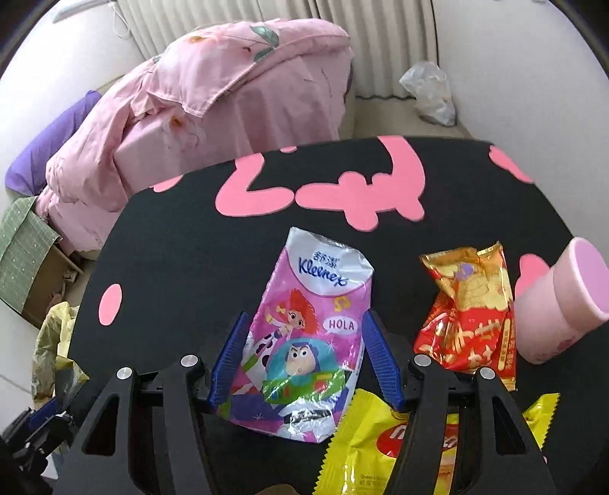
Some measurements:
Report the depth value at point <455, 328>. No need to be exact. Approximately 4 inches.
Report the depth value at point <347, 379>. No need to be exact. Approximately 4 inches.
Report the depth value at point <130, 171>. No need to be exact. Approximately 15 inches.
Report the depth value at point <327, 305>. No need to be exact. Approximately 5 inches.
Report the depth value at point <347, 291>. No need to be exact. Approximately 5 inches.
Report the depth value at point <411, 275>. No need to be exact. Approximately 5 inches.
